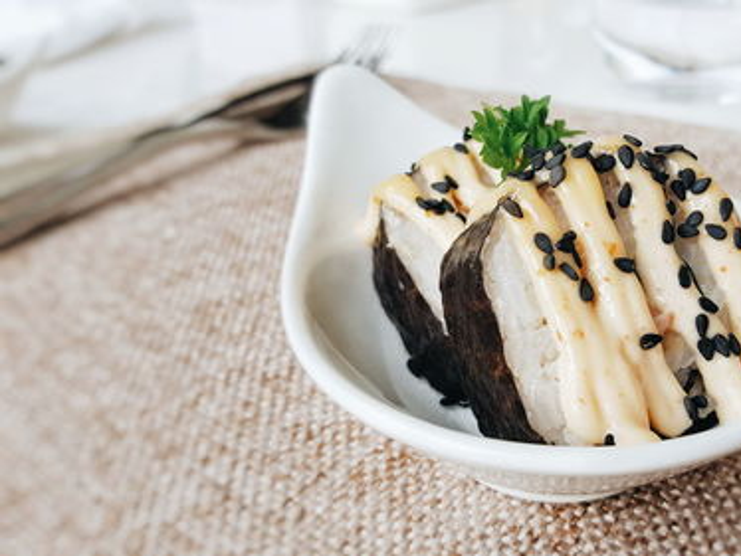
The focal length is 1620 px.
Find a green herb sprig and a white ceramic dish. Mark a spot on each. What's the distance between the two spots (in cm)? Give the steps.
Green herb sprig: pixel (516, 133), depth ~ 22.9 cm
White ceramic dish: pixel (413, 408), depth ~ 23.2 cm
Gap across the image ~ 4.2 cm
Depth gap = 23.2 - 22.9 = 0.3 cm
Distance = sqrt(gap across the image**2 + depth gap**2) = sqrt(4.2**2 + 0.3**2) = 4.2 cm
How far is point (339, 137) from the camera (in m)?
0.266
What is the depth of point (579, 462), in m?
0.196
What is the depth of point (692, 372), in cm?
21.6
